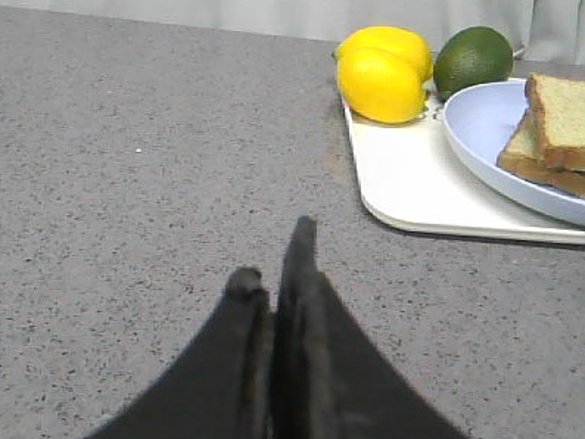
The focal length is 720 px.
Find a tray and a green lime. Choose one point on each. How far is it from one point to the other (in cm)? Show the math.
Tray: pixel (419, 189), depth ≈ 53.6 cm
Green lime: pixel (473, 56), depth ≈ 64.3 cm
Gap in the image plane ≈ 13.2 cm
Depth gap = 64.3 - 53.6 = 10.7 cm
Total distance = sqrt(gap in the image plane^2 + depth gap^2) = sqrt(13.2^2 + 10.7^2) = 17.0 cm
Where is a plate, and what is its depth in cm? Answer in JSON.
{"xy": [484, 112], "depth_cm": 63.5}
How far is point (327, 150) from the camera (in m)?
0.577
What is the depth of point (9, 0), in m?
0.770
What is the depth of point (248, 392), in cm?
8.0
